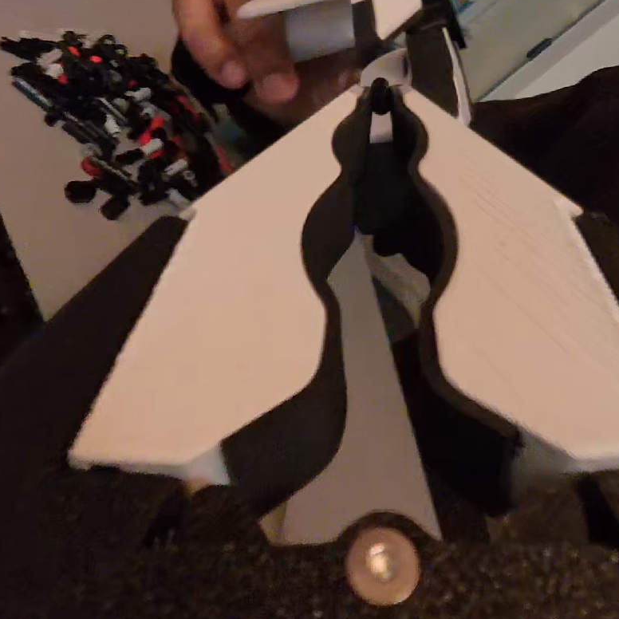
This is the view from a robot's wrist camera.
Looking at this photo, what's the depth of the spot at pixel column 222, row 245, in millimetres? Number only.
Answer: 92
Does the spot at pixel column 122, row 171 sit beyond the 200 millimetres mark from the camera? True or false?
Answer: true
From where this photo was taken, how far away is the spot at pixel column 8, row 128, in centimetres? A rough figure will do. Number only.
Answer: 24
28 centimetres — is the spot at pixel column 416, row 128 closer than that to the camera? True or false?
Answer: true
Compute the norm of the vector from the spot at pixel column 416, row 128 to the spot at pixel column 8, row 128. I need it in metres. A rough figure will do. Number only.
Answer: 0.18
